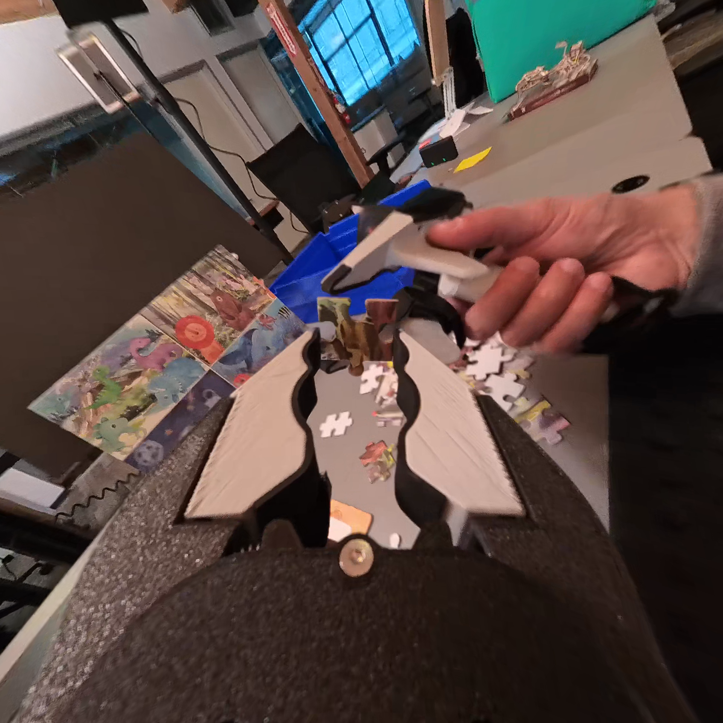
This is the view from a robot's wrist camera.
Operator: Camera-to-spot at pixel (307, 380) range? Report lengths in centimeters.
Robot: 10.1 cm.
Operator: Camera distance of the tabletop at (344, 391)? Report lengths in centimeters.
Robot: 40.4 cm.
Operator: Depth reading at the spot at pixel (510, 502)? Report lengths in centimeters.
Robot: 6.4 cm.
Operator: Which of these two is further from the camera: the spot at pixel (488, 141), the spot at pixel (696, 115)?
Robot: The spot at pixel (488, 141).
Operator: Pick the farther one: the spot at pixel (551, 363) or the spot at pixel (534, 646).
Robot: The spot at pixel (551, 363).
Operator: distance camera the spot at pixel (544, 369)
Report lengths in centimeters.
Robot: 26.4 cm.
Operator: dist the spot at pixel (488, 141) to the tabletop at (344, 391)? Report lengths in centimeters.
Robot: 82.2 cm.
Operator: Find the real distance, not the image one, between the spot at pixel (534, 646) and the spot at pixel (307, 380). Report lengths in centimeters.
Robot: 8.0 cm.
